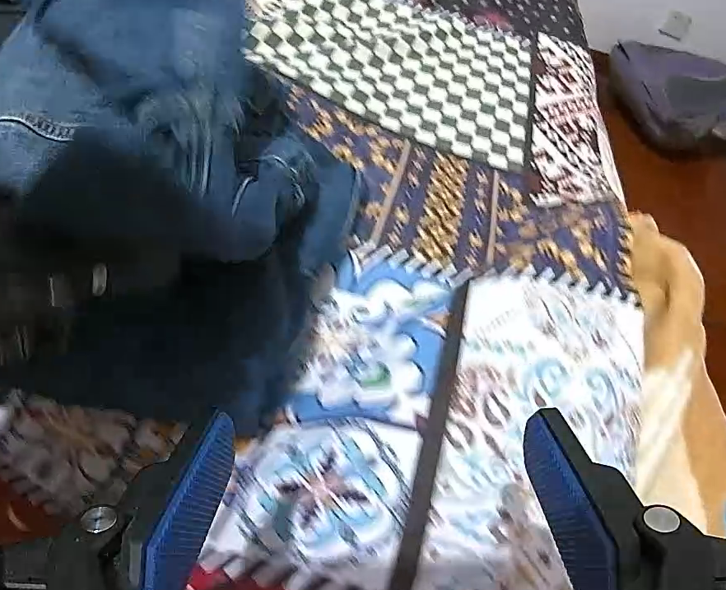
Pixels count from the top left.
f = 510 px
> does the surface at (383, 265) sit further than 0.7 meters away from the lens
No
> The spot @ (687, 93) — depth? Tell me briefly.
The spot @ (687, 93) sits about 1.035 meters away.
> camera distance: the bedspread @ (473, 373) less than the tan blanket @ (679, 307)?
Yes
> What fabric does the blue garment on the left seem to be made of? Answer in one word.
Denim
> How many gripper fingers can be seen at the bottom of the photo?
Two gripper fingers
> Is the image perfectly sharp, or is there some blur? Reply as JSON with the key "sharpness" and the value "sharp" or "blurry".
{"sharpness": "blurry"}
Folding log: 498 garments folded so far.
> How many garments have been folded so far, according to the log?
498 garments
> Depth to the surface at (464, 408), please. Tell me briefly.
About 0.192 meters.
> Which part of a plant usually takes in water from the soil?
The roots
